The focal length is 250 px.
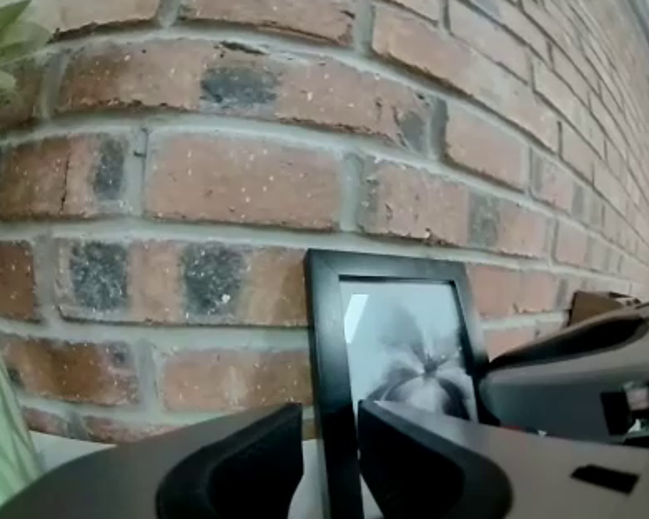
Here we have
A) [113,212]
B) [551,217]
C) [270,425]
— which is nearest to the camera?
[270,425]

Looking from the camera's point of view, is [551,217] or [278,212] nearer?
[278,212]

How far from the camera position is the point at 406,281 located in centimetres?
13.6

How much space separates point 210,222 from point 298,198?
1.92 inches

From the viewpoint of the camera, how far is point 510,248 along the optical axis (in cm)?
19.3

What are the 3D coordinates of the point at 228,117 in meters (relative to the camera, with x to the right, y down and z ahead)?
(-0.050, -0.076, 0.121)

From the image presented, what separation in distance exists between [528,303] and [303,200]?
24.6 centimetres

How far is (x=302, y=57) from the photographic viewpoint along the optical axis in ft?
0.42

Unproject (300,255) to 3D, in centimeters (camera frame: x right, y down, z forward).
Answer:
(-1.4, -0.2, 14.1)

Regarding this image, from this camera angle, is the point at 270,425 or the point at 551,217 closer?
the point at 270,425

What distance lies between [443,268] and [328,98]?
0.403 feet

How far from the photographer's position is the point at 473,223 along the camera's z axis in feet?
0.58

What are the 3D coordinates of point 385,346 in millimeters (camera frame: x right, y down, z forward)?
(31, 45, 121)

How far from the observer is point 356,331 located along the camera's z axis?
121 millimetres

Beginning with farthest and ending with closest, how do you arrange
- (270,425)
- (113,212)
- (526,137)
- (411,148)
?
(526,137) > (411,148) > (113,212) > (270,425)

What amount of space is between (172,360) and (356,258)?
12.2 cm

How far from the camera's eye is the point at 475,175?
172 millimetres

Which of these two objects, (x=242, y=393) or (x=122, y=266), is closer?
(x=122, y=266)

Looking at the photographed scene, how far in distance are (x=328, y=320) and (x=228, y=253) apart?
64mm

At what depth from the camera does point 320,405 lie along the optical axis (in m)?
0.10

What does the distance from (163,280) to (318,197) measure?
0.315 ft

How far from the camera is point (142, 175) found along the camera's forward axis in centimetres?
11.2

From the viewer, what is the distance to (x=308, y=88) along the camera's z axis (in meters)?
0.13
